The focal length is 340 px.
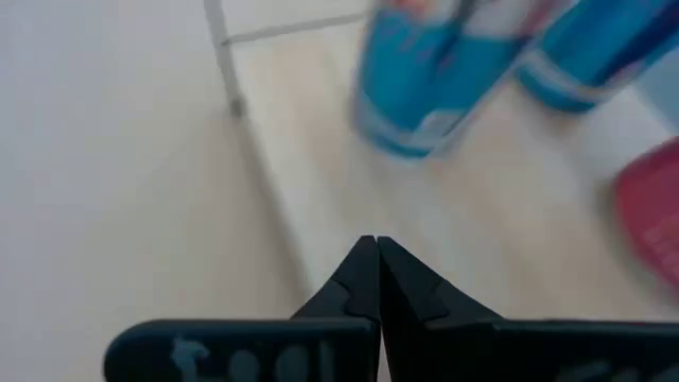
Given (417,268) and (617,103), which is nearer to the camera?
(417,268)

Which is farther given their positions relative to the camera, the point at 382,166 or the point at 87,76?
the point at 87,76

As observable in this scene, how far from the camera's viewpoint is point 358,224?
0.13m

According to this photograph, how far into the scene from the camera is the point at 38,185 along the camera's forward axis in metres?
0.16

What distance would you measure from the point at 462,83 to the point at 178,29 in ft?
0.65

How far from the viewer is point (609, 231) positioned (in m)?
0.14

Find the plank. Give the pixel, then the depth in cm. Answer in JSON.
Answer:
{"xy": [479, 212], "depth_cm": 13.9}

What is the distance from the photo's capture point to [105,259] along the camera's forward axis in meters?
0.14

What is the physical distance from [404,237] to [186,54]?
17.8cm

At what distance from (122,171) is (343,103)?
11.2cm

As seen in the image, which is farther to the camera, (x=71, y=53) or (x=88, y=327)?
(x=71, y=53)

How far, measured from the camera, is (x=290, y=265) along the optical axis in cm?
15.5

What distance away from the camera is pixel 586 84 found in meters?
0.15

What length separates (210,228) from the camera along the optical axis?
157mm

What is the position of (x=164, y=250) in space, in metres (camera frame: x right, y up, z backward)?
(-0.079, -0.026, -0.149)

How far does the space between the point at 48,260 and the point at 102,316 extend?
0.04 m

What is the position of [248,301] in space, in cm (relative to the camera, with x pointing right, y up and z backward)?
(-4.1, -4.6, -14.4)

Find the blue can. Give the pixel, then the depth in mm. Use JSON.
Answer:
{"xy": [425, 86], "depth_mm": 108}

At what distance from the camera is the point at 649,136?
0.17 meters
